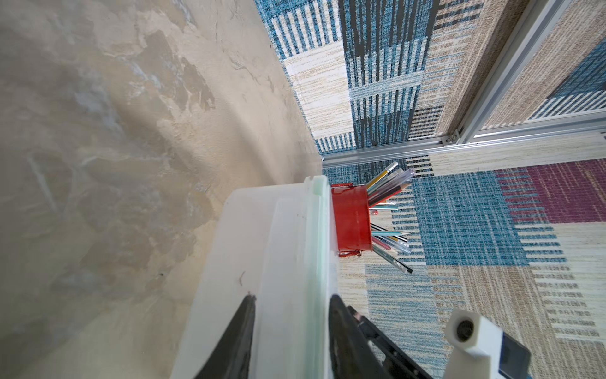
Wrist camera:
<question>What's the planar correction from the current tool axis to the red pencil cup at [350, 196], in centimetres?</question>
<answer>8.0 centimeters right / 6.1 centimeters down</answer>
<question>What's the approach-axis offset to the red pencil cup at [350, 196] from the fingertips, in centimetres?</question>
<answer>approx. 19.5 centimeters</answer>
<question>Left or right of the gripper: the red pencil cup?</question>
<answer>right</answer>
